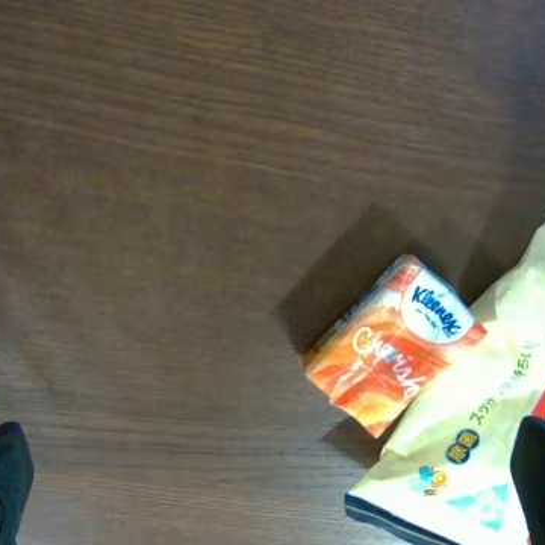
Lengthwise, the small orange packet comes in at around 3.0 inches.
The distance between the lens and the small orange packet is 9.0 inches.
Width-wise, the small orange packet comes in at 2.0 inches.
